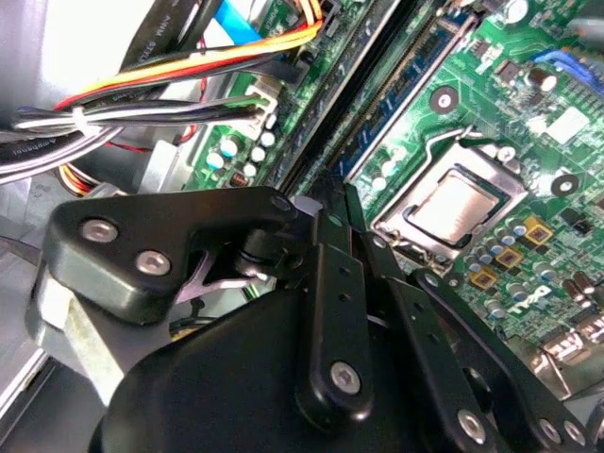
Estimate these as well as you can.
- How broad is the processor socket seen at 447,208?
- 5.5 cm
